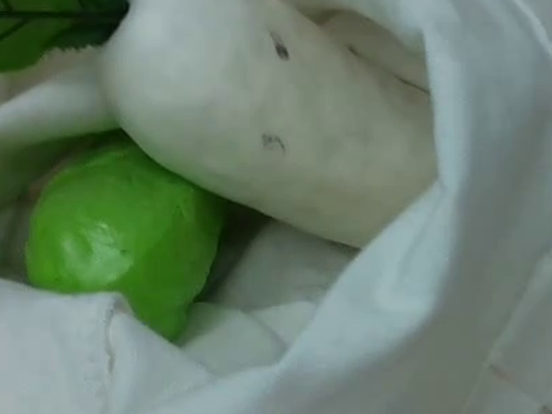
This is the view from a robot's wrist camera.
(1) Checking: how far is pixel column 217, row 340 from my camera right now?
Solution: Measured from the camera, pixel column 217, row 340 is 335 millimeters away.
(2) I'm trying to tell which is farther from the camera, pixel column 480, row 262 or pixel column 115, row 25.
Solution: Given pixel column 480, row 262 and pixel column 115, row 25, the farther one from the lens is pixel column 115, row 25.
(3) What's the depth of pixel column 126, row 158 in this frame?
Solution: The scene depth at pixel column 126, row 158 is 332 millimeters.
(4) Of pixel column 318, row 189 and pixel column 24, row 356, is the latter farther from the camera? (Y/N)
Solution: N
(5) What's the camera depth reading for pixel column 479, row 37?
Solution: Pixel column 479, row 37 is at a depth of 263 millimeters.
